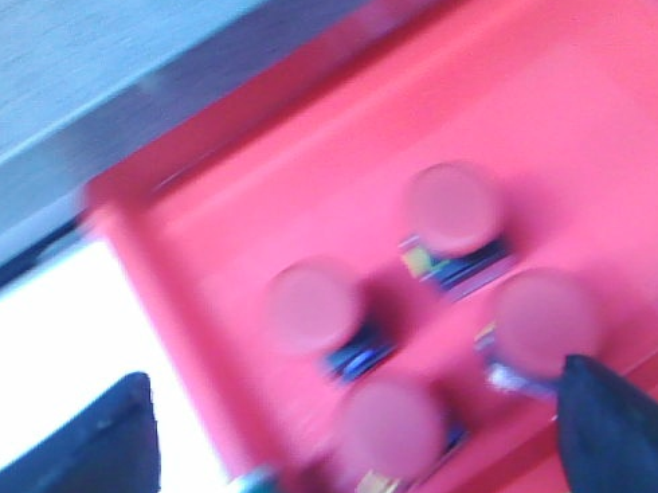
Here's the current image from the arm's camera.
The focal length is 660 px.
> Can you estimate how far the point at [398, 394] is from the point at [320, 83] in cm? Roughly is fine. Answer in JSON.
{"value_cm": 20}
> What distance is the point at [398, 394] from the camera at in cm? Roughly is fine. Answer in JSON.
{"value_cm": 23}
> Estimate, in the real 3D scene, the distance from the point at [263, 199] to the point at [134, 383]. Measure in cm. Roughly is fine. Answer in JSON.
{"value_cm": 25}
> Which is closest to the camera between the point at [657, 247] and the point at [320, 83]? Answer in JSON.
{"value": "point at [657, 247]"}
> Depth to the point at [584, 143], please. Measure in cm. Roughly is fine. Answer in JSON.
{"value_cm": 32}
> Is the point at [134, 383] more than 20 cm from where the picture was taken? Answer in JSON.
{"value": false}
